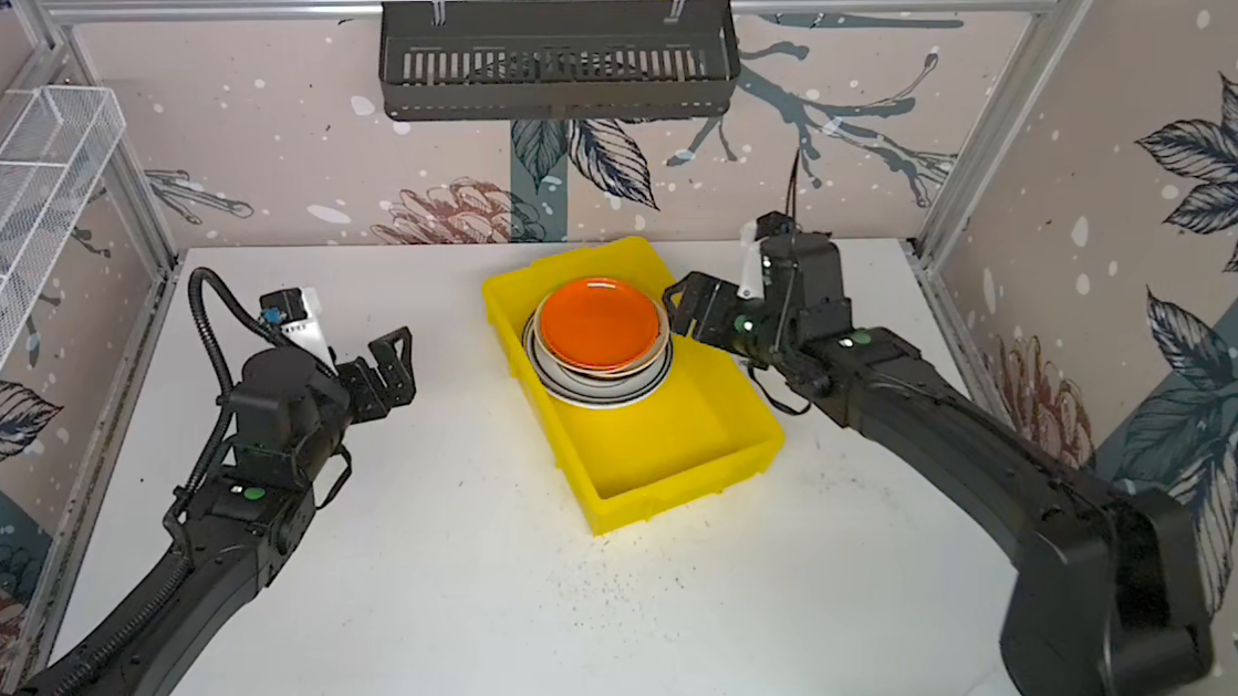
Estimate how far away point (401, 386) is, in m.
0.761
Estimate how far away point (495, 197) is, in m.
1.238
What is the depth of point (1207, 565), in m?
0.774
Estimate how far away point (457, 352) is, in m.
1.095
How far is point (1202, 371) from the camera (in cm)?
77.3
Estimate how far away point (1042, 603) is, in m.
0.468
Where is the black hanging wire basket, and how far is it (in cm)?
(446, 61), 96.9 cm
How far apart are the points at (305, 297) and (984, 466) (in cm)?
55.8
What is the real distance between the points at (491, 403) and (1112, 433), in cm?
71.5
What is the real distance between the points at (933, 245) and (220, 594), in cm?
115.4
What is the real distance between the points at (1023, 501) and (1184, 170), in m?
0.532
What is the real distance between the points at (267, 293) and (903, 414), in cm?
53.2
